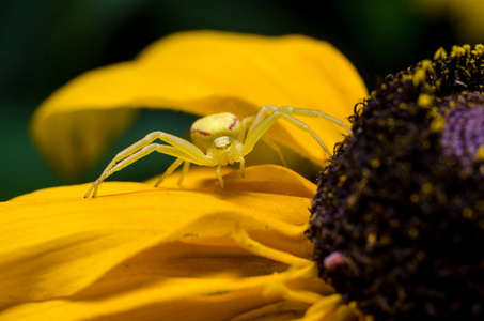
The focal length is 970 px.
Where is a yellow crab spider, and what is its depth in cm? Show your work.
Pixel: (215, 141)
Endpoints: (89, 188), (341, 122)
Span in the image = √((341 - 89)² + (188 - 122)²) = 260 px
Physical span ≈ 1.8 cm
Depth = focal length · physical span / span in the image = 970 · 1.8 / 260 = 6.7 cm
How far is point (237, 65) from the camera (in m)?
0.07
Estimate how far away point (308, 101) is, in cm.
7.0
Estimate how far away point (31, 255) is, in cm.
5.3
